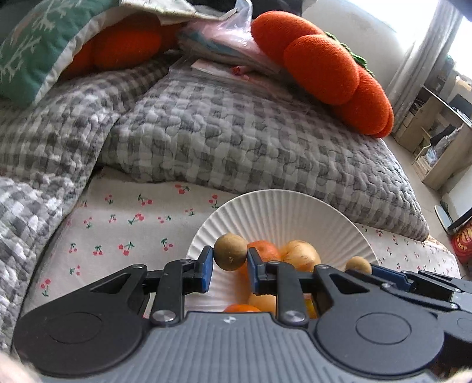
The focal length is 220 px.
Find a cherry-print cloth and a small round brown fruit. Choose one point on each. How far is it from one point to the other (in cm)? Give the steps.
Cherry-print cloth: at (121, 222), depth ≈ 21.4 cm
Small round brown fruit: at (230, 247), depth ≈ 13.9 cm
Offset across the image ≈ 11.5 cm
Depth offset = 21.4 - 13.9 = 7.5 cm
Total distance = √(offset across the image² + depth offset²) = √(11.5² + 7.5²) = 13.7 cm
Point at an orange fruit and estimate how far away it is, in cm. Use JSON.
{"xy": [235, 307], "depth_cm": 14.2}
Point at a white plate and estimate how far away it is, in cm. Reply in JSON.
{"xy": [276, 216], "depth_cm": 22.7}
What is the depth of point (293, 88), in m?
0.375
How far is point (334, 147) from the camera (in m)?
0.285
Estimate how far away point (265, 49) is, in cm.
31.1
